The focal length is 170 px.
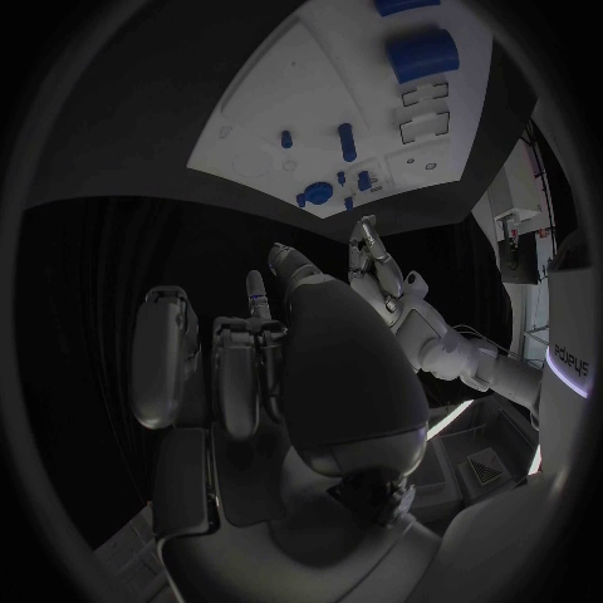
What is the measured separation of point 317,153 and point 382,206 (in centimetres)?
30.8

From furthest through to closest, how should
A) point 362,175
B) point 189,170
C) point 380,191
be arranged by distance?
point 380,191 > point 362,175 > point 189,170

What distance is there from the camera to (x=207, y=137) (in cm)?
16.0

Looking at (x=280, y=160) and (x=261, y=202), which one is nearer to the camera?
(x=280, y=160)

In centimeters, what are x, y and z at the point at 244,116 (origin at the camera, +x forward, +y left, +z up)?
(13.4, 5.6, 15.8)

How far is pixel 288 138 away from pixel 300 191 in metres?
0.171

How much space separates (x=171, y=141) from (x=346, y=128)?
0.226 metres

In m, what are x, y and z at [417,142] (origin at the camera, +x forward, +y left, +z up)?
(0.176, -0.186, 0.195)

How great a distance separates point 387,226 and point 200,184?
650mm

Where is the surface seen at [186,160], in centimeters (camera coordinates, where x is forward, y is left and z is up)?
(18.7, 16.5, 16.9)

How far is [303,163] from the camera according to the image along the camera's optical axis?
24.3 cm

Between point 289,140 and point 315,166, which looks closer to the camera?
point 289,140

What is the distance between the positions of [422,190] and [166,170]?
0.542 meters

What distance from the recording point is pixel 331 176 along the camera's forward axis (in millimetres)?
288

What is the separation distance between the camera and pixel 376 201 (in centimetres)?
40.3

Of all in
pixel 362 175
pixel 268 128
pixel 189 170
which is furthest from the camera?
pixel 362 175

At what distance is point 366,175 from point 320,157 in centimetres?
9.9

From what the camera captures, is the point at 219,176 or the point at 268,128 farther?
the point at 219,176

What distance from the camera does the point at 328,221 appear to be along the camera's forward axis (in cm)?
53.5

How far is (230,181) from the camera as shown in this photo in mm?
267

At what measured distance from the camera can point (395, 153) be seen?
21.2 cm

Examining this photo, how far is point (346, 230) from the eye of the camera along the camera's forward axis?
62.6 centimetres

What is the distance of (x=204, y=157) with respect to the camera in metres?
0.190
